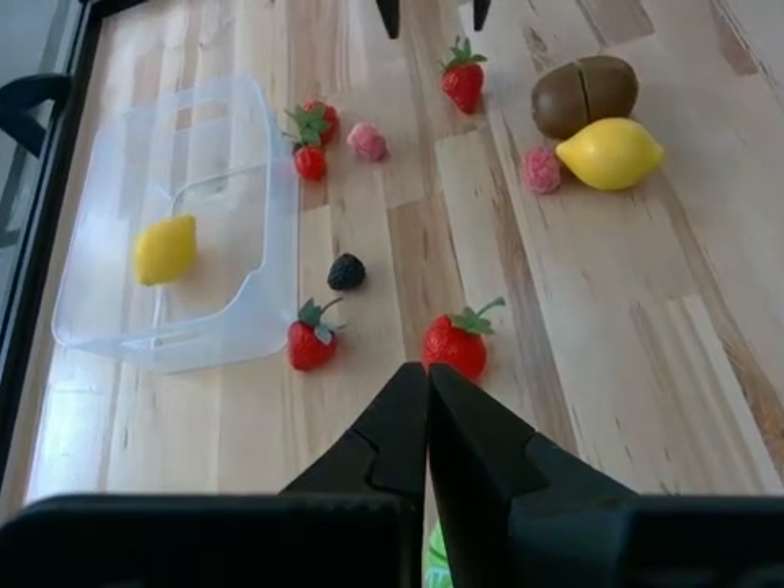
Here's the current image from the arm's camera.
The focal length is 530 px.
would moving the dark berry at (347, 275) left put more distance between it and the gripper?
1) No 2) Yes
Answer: 2)
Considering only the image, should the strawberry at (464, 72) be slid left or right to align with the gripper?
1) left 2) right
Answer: 1)
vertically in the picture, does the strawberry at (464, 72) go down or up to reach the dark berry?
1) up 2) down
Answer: 2)
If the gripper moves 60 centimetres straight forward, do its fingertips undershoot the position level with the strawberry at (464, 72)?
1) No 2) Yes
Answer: 1)
